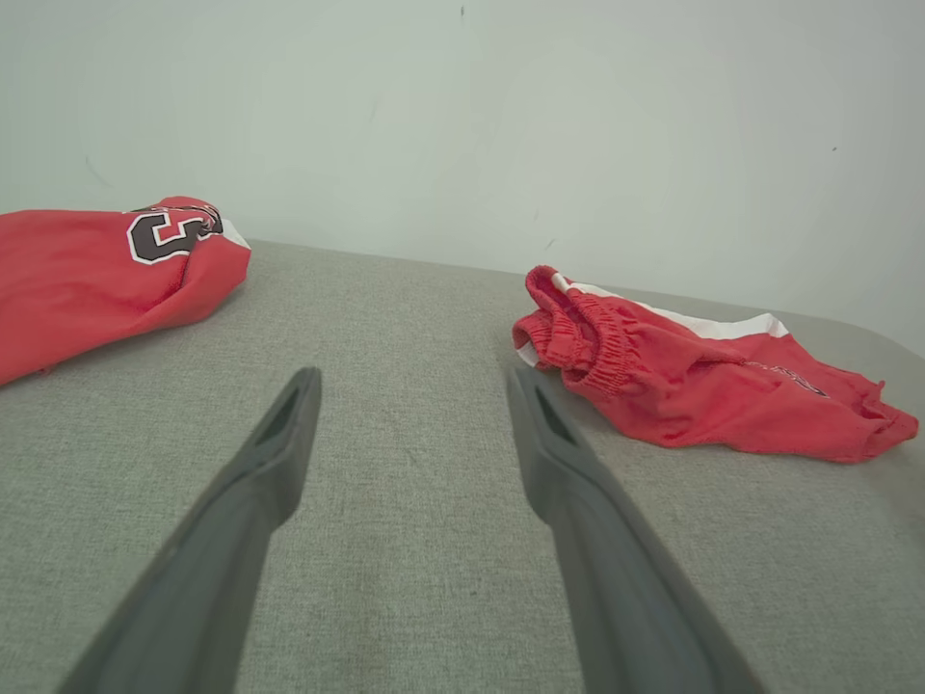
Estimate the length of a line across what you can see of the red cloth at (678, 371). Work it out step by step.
True span ≈ 28.1 cm
Edge pixels: (512, 336), (917, 423)
Span in the image = √((917 - 512)² + (423 - 336)²) = 414 px
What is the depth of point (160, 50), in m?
0.474
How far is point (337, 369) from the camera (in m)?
0.280
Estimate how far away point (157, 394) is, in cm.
24.3
